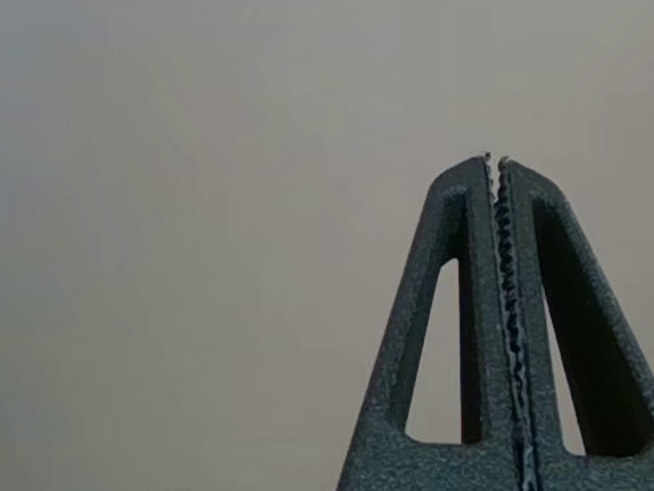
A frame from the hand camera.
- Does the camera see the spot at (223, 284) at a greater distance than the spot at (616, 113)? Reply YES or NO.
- YES
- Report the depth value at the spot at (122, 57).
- around 61.1 centimeters
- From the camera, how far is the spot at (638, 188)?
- around 66.1 centimeters
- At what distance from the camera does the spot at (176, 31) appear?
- around 59.7 centimeters
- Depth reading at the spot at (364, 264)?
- around 72.2 centimeters
